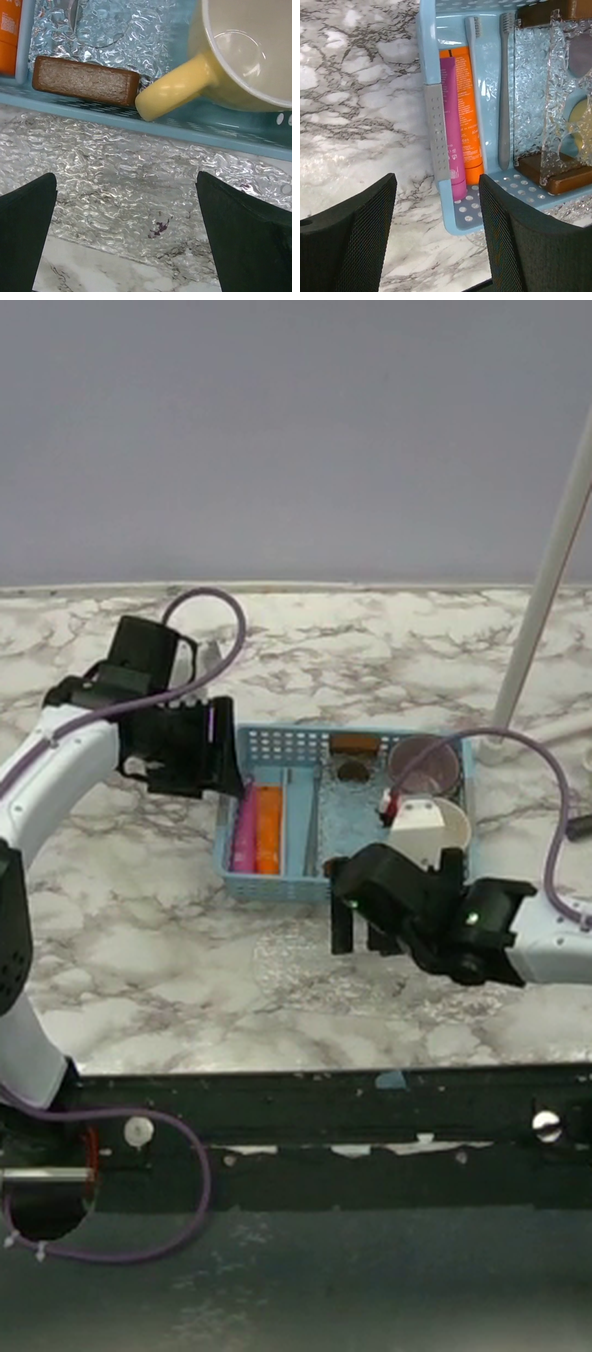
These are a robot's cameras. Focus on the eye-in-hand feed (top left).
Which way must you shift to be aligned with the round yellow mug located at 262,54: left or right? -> Right for the round yellow mug located at 262,54.
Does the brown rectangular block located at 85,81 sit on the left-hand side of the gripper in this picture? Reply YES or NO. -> YES.
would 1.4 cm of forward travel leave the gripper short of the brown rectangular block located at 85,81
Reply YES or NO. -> YES.
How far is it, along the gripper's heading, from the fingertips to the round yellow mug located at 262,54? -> 0.094 m ahead.
